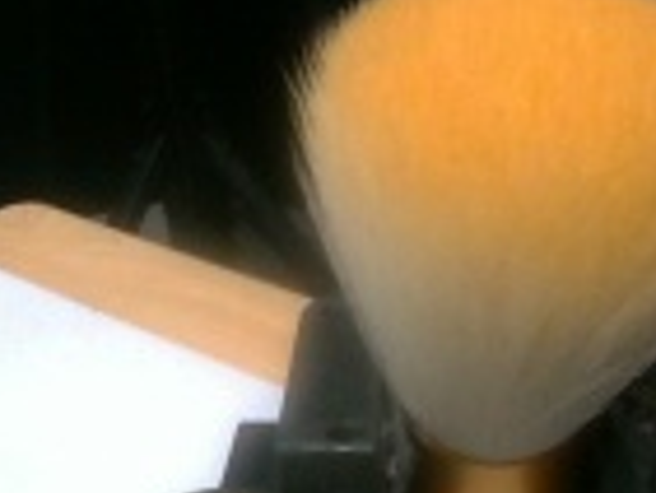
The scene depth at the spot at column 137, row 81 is 166.8cm.
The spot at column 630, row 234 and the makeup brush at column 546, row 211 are 0.6cm apart.
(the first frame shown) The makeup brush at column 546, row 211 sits 6.4cm from the camera.
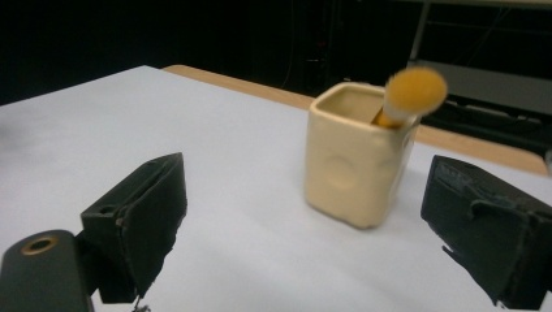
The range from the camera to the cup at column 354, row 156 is 22.9cm.
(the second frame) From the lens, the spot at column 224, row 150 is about 39.0cm away.
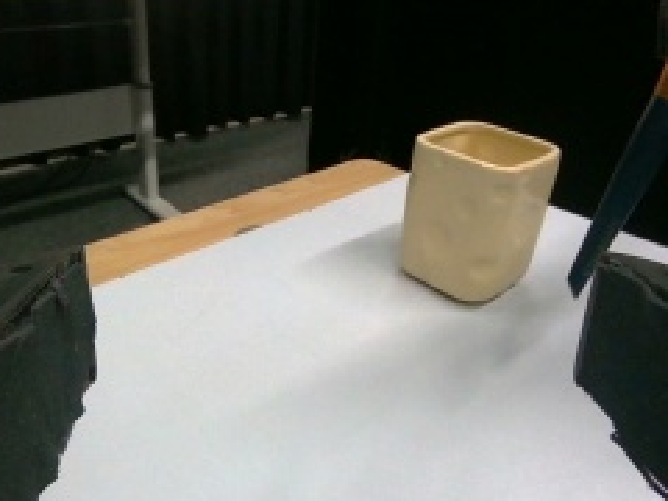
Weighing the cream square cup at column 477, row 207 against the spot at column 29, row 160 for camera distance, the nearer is the cream square cup at column 477, row 207.
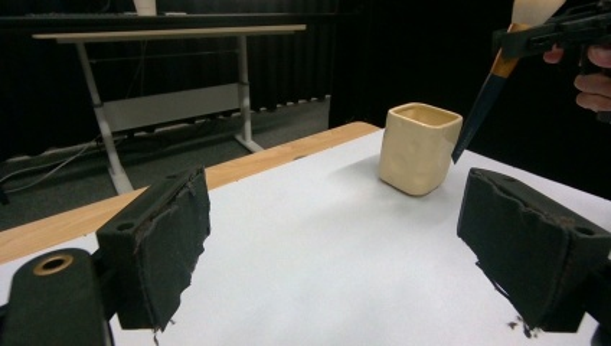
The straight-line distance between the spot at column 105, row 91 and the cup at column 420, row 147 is 183.6cm.
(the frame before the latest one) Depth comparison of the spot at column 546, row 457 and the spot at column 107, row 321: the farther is the spot at column 107, row 321.
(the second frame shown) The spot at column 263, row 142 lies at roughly 40.7cm from the camera.
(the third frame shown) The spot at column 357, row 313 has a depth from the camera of 43.8cm.
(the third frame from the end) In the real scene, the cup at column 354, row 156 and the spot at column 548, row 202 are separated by 25.1cm, point to point.
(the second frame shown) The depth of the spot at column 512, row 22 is 146.1cm.
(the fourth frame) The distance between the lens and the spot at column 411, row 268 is 33.2cm.
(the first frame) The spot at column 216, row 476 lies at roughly 44.5cm from the camera.
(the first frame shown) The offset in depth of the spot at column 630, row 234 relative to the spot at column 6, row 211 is -68.1cm.
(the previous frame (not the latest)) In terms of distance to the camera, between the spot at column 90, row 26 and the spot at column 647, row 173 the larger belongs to the spot at column 90, row 26.
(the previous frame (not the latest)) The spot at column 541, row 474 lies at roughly 32.3cm from the camera.
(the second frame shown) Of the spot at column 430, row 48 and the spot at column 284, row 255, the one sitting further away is the spot at column 430, row 48.
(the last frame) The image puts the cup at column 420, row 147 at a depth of 41.1cm.
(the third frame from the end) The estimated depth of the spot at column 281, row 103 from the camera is 56.2cm.
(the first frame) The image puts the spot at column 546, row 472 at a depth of 8.4cm.
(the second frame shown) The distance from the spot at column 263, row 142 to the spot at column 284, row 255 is 19.1cm.
